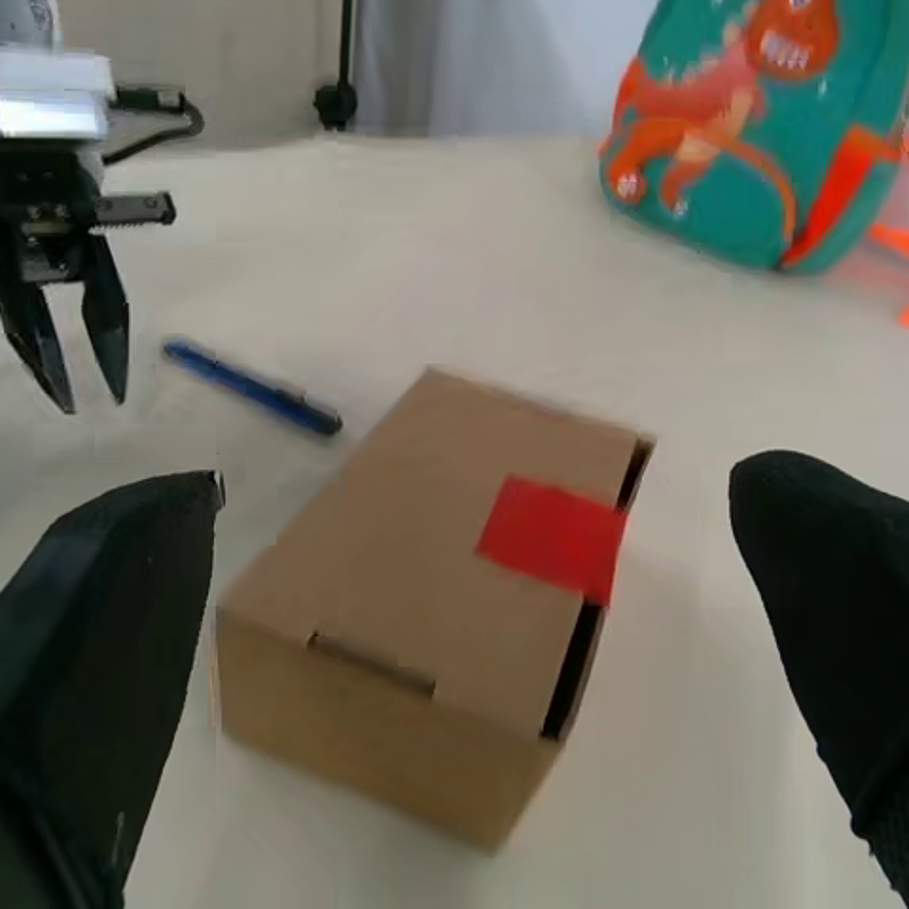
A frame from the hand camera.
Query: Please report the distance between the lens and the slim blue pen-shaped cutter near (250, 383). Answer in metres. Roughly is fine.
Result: Looks like 0.37 m.
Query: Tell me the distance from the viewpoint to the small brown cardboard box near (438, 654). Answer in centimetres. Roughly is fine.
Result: Depth: 19 cm.
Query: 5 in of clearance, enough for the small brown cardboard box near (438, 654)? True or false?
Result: True.
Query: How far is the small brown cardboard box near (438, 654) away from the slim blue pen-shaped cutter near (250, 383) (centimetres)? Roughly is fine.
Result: roughly 23 cm
